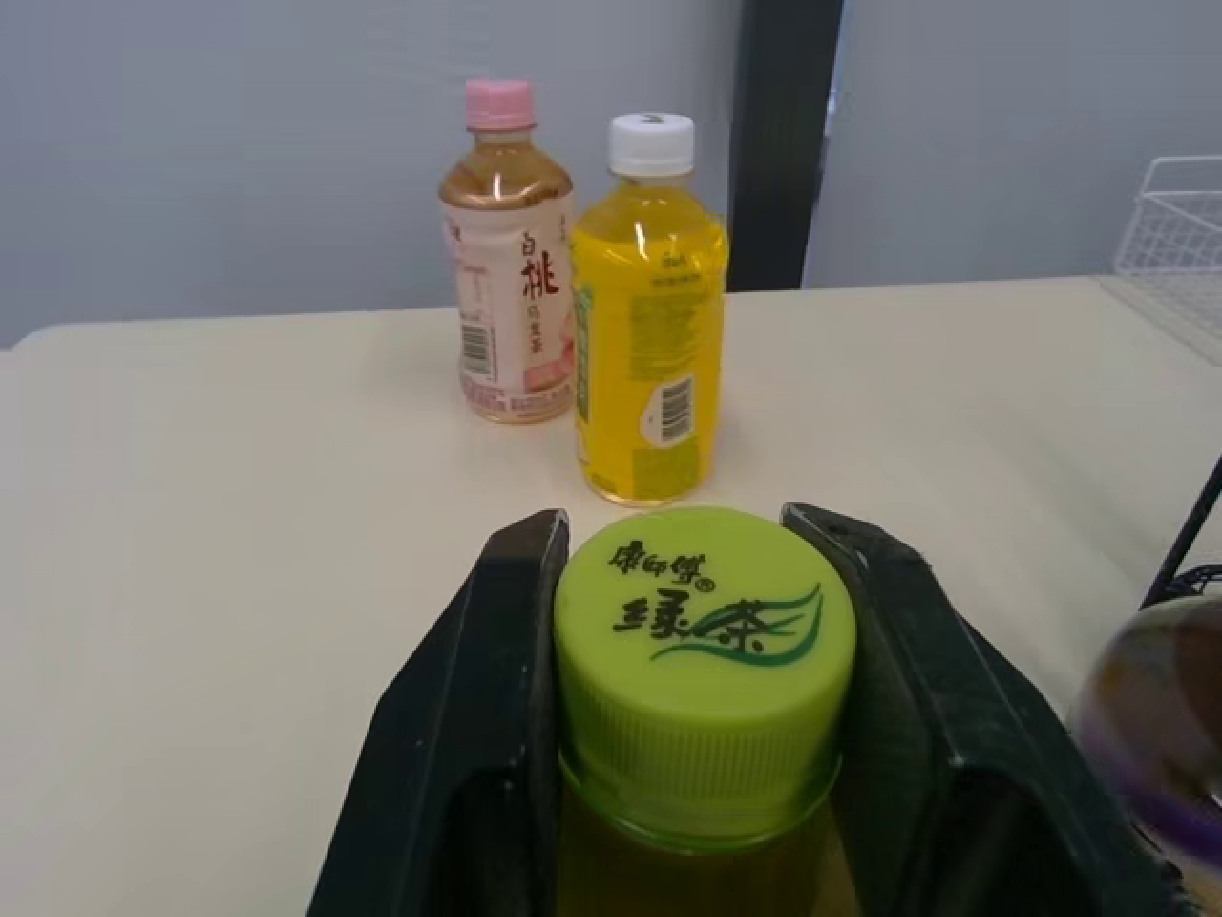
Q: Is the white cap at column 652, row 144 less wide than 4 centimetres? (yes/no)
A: Yes.
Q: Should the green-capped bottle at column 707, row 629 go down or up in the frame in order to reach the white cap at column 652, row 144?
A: Up.
